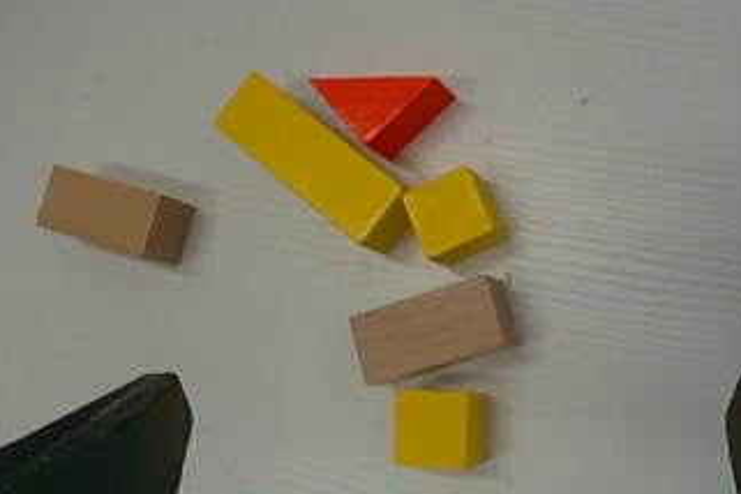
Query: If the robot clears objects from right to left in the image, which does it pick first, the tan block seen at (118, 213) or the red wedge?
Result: the red wedge
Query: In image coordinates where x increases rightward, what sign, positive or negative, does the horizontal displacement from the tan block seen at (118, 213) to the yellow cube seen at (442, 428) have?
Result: positive
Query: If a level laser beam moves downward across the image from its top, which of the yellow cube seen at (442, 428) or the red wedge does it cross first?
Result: the red wedge
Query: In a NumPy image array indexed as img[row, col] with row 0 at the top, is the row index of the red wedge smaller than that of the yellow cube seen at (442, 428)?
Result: yes
